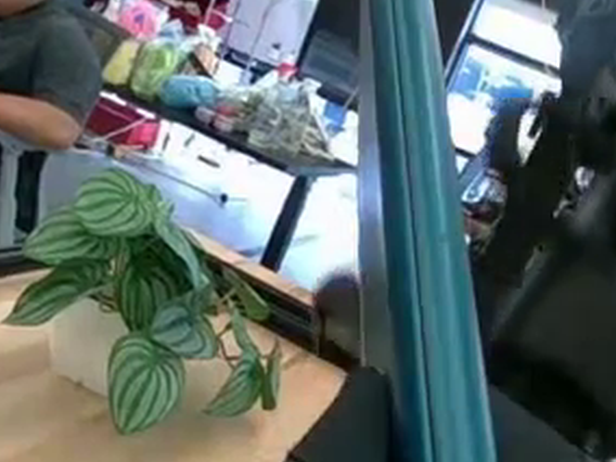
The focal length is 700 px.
the spot at pixel [246, 111]/the spot at pixel [170, 348] farther from lens:
The spot at pixel [246, 111]
farther object (the spot at pixel [419, 100] | the spot at pixel [148, 133]):
The spot at pixel [148, 133]
the spot at pixel [211, 157] distance from viewpoint:
3.9 m
the spot at pixel [163, 18] depth from viewpoint:
2.3 m
